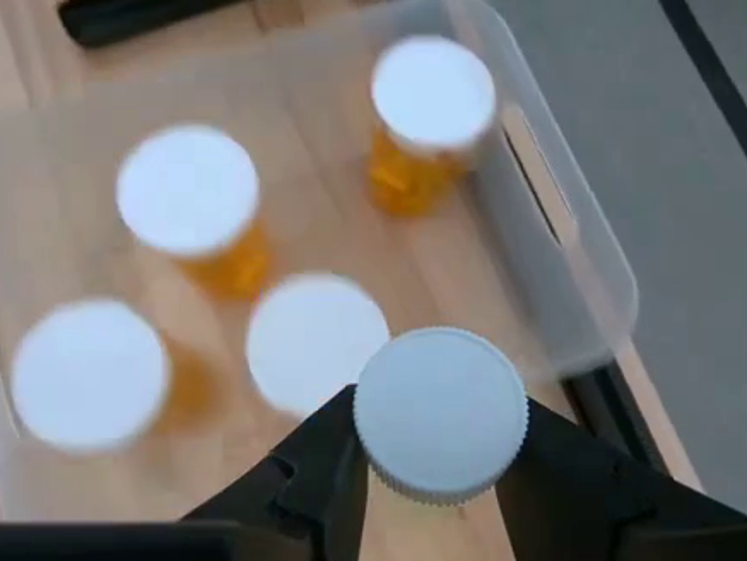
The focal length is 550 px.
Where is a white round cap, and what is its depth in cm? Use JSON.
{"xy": [187, 180], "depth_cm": 17.8}
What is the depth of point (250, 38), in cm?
27.5
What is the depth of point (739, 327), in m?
1.16
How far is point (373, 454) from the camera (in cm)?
8.3
